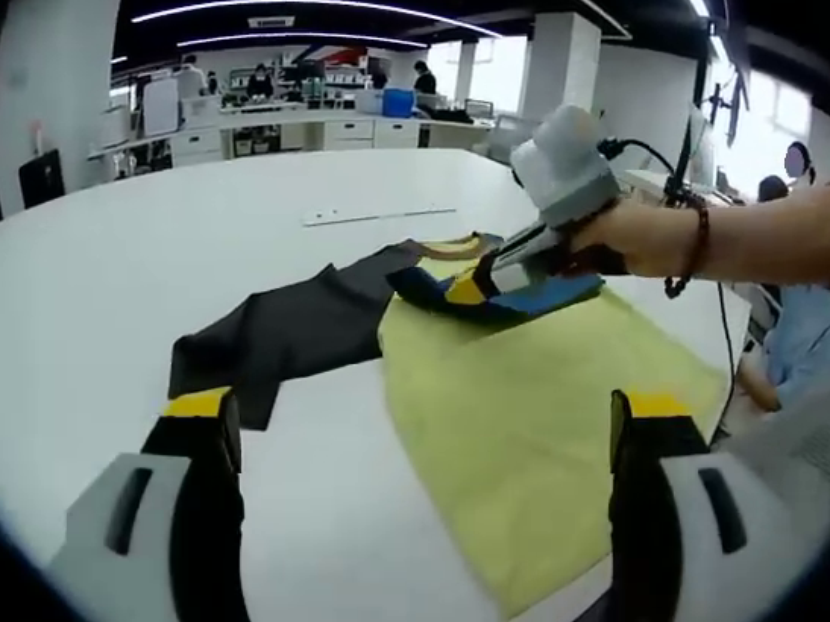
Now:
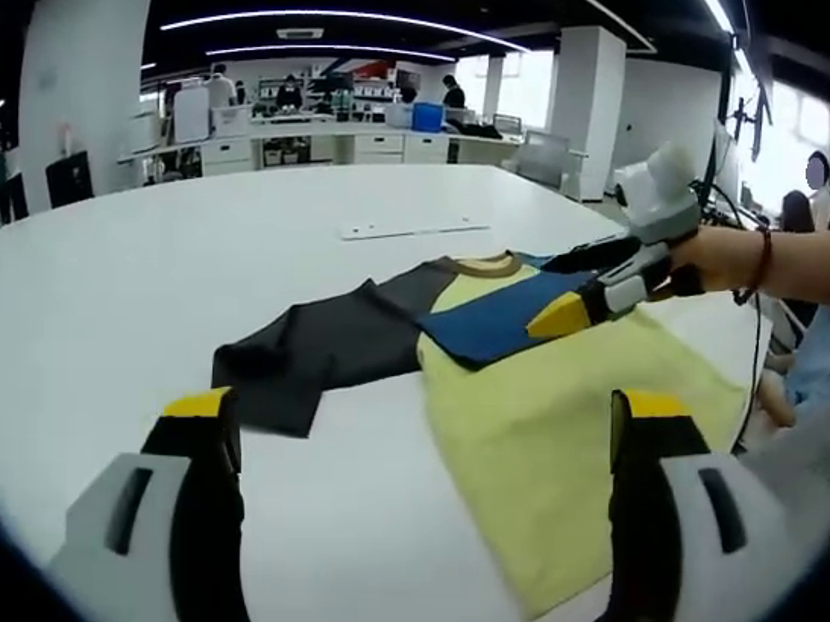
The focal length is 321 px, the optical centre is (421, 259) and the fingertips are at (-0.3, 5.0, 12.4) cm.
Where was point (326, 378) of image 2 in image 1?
[285, 368]
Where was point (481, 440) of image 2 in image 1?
[445, 428]
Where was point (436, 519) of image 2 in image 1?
[398, 512]
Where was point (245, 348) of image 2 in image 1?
[203, 339]
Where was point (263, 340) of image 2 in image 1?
[221, 331]
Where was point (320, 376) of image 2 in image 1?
[279, 367]
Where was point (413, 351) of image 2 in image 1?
[374, 337]
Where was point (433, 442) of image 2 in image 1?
[394, 431]
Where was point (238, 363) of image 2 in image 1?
[195, 355]
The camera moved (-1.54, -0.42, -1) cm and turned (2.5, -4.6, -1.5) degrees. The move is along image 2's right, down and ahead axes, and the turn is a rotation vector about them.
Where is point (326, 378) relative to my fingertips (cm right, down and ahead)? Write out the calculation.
Same point in image 1: (285, 368)
Lens distortion: too large to triangulate
Depth by eye ≈ 25.7 cm
Right of the camera ≈ -8.2 cm
Down from the camera ≈ 10.4 cm
Offset = (right, down, depth) - fingertips = (-8.2, 10.4, 25.7) - (-0.3, 5.0, 12.4) = (-7.9, 5.4, 13.3) cm
Between the fingers? no
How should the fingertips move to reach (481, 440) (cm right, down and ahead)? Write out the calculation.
Same point in image 1: (445, 428)
Lens distortion: too large to triangulate
Depth by eye ≈ 21.6 cm
Right of the camera ≈ 4.7 cm
Down from the camera ≈ 14.0 cm
Offset = (right, down, depth) - fingertips = (4.7, 14.0, 21.6) - (-0.3, 5.0, 12.4) = (5.0, 9.0, 9.2) cm
Between the fingers? no
